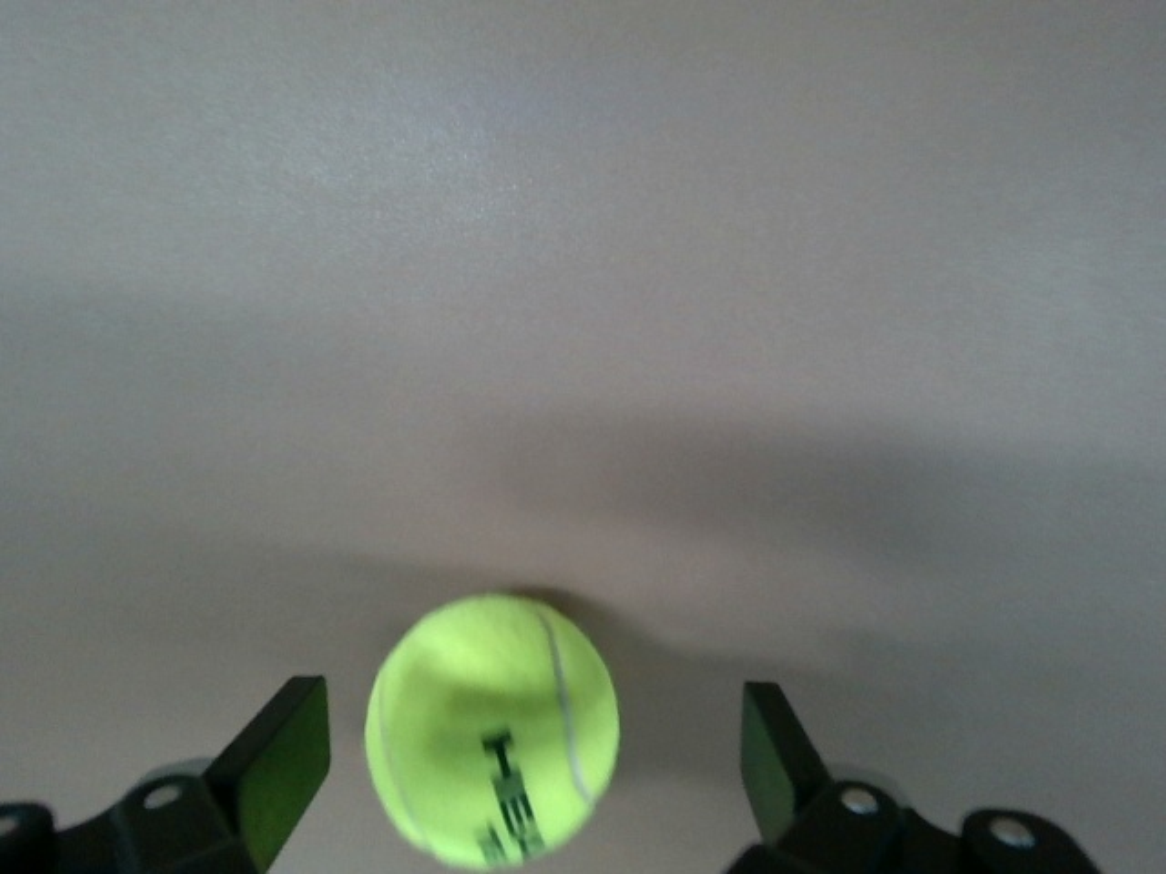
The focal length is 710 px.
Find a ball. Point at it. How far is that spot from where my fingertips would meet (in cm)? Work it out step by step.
Where the fingertips would meet: at (540, 696), depth ~ 16.4 cm
Ball: at (490, 727), depth ~ 15.8 cm
Ahead = object depth - fingertip depth = 15.8 - 16.4 = -0.6 cm
Right of the fingertips ~ -1.1 cm
Down from the fingertips ~ 0.5 cm
Straight-line distance = sqrt(ahead**2 + right**2 + down**2) = sqrt((-0.6)**2 + (-1.1)**2 + 0.5**2) = 1.3 cm
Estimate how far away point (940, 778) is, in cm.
19.4
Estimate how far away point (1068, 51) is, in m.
0.160
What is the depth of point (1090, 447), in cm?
17.7
